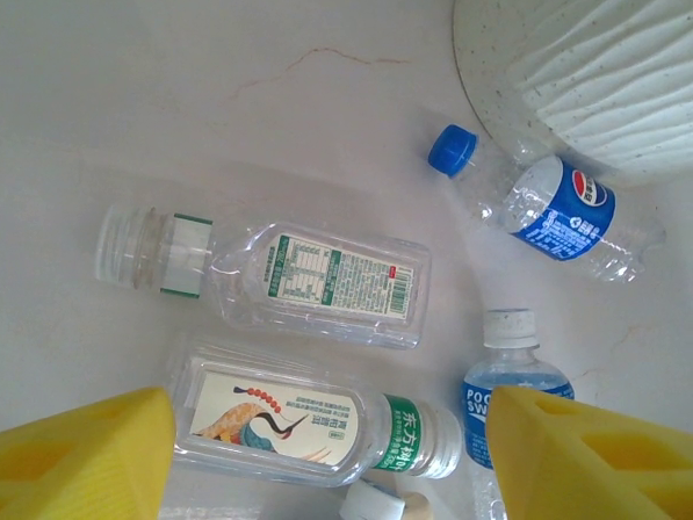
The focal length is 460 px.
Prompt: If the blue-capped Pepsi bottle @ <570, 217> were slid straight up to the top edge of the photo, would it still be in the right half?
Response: yes

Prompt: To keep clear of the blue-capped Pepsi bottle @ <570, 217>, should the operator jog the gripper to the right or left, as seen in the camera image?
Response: left

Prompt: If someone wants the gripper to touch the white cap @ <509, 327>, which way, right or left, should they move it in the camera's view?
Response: right

